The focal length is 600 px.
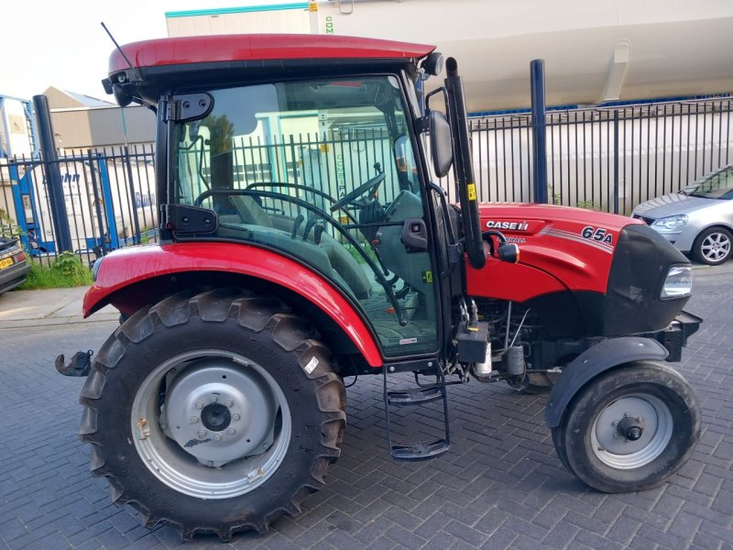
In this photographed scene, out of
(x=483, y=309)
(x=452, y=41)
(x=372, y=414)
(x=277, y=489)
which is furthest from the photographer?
(x=452, y=41)

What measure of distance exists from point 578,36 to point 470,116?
246cm

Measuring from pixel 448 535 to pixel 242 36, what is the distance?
8.53ft

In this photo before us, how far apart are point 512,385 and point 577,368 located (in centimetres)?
83

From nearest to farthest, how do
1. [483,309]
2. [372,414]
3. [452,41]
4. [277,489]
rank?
1. [277,489]
2. [483,309]
3. [372,414]
4. [452,41]

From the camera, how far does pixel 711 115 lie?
38.7 ft

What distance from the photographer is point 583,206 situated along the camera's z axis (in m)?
12.0

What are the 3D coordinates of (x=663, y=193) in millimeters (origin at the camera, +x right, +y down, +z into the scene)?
(6209, -1693, 12453)

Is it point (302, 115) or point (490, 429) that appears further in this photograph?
point (490, 429)

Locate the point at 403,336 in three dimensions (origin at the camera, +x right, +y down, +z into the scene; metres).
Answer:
(0.20, 0.34, 3.27)

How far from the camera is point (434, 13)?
10188 mm

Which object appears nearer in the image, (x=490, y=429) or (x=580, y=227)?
(x=580, y=227)

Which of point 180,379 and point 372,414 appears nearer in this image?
point 180,379

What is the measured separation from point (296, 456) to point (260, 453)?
0.32 metres

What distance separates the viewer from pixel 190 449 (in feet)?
10.3

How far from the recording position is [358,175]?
311 cm

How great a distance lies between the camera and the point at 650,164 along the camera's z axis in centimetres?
1246

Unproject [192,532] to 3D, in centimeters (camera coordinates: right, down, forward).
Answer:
(-87, 129, 299)

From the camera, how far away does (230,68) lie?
2.80 m

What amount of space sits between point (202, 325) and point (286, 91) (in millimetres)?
1224

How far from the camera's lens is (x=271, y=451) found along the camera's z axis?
3.14 metres

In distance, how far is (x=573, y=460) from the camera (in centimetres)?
313

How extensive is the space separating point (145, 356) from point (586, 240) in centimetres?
243
